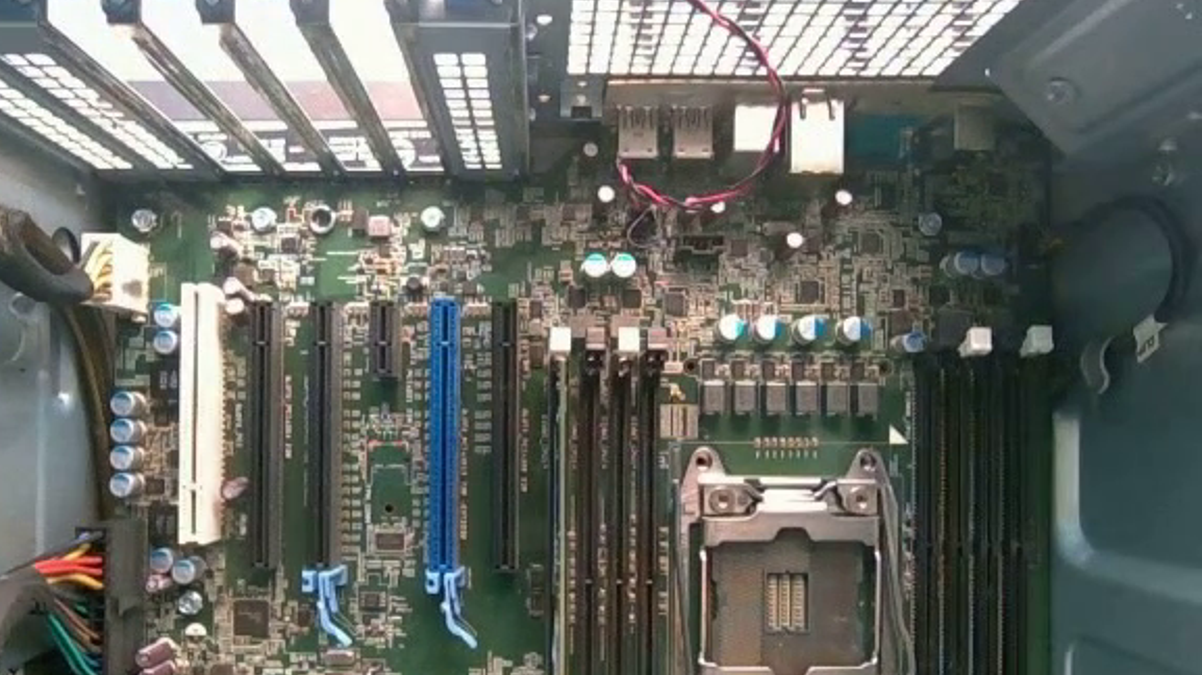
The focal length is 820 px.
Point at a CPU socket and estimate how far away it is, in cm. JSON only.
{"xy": [788, 601], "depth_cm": 27.7}
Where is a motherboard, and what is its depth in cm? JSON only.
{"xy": [551, 451], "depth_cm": 27.8}
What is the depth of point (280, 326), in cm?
27.8
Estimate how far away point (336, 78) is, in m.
0.20
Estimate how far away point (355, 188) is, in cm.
28.3
